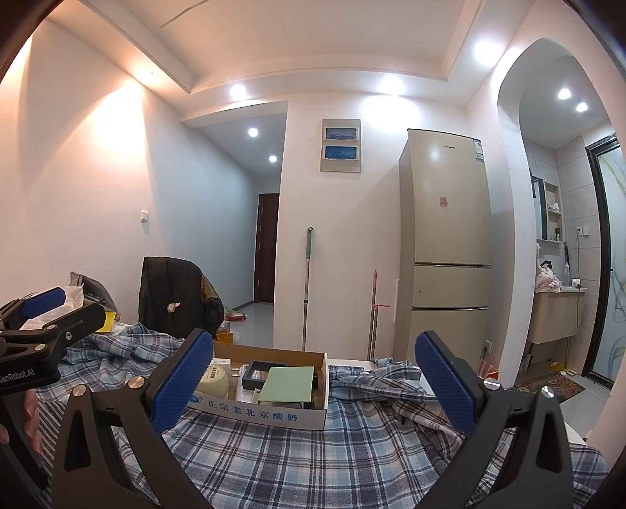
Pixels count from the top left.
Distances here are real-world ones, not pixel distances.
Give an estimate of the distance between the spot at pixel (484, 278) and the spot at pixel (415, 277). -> Around 46 cm, point to point.
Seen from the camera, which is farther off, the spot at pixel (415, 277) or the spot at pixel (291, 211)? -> I'd go with the spot at pixel (291, 211).
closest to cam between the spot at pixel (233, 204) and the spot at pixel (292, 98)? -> The spot at pixel (292, 98) is closer to the camera.
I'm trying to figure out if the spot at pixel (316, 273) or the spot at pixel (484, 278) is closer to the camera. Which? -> The nearer one is the spot at pixel (484, 278).
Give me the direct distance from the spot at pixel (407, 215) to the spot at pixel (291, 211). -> Around 88 cm.
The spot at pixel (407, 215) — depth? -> Its depth is about 145 cm.
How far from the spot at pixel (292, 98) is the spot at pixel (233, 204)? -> Just about 218 cm.
